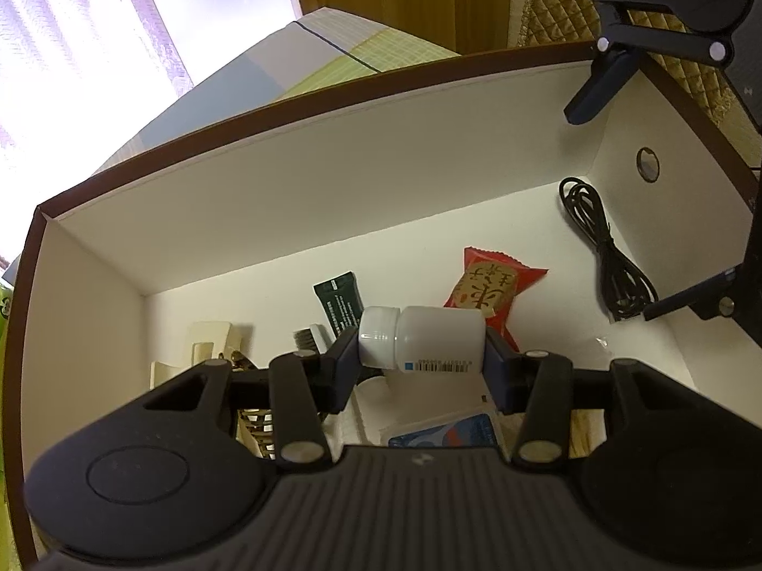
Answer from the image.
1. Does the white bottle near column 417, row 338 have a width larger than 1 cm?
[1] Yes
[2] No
1
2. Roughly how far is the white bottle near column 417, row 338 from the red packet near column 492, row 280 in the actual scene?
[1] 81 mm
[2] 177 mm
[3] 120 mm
1
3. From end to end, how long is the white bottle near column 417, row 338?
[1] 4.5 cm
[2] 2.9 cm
1
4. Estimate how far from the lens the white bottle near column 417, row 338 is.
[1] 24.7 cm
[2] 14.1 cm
2
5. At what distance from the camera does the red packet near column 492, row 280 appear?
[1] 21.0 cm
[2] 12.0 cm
1
